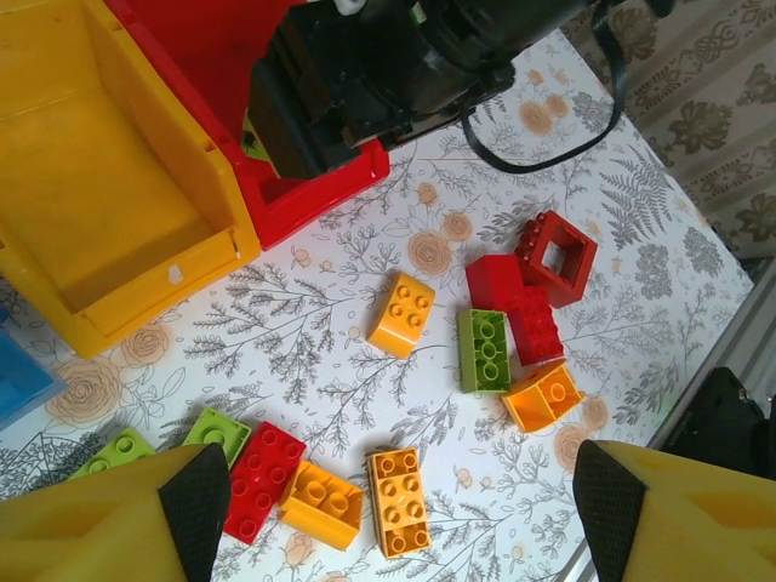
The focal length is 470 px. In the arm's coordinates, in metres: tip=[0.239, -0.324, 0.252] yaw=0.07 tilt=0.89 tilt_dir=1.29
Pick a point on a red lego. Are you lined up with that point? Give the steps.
Red lego: at (268, 463)
Where the gripper would land if it went straight down: (260, 470)
Offset right in the image ~ 0.004 m
Offset up in the image ~ 0.003 m
Image right, in the arm's axes = (cos(yaw), sin(yaw)) = (cos(0.07), sin(0.07)) = (0.998, 0.070)
Image up, in the arm's axes = (-sin(yaw), cos(yaw)) = (-0.070, 0.998)
Move = offset right * image right + offset up * image up = 0.004 * (0.998, 0.070) + 0.003 * (-0.070, 0.998) = (0.004, 0.003) m
Goal = tip + move = (0.239, -0.324) + (0.004, 0.003) = (0.243, -0.321) m
Length of the move = sqrt(0.004**2 + 0.003**2) = 0.005 m
Lined up (within 0.02 m)? 0.005 < 0.02, so yes
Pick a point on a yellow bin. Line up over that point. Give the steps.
Yellow bin: at (125, 217)
Where the gripper would land if it went straight down: (260, 470)
Offset right in the image ~ -0.100 m
Offset up in the image ~ 0.156 m
Image right, in the arm's axes = (cos(yaw), sin(yaw)) = (cos(0.07), sin(0.07)) = (0.998, 0.070)
Image up, in the arm's axes = (-sin(yaw), cos(yaw)) = (-0.070, 0.998)
Move = offset right * image right + offset up * image up = -0.100 * (0.998, 0.070) + 0.156 * (-0.070, 0.998) = (-0.111, 0.149) m
Goal = tip + move = (0.239, -0.324) + (-0.111, 0.149) = (0.128, -0.175) m
Length of the move = sqrt((-0.111)**2 + 0.149**2) = 0.186 m
Already lined up (within 0.02 m)? 0.186 >= 0.02, so no
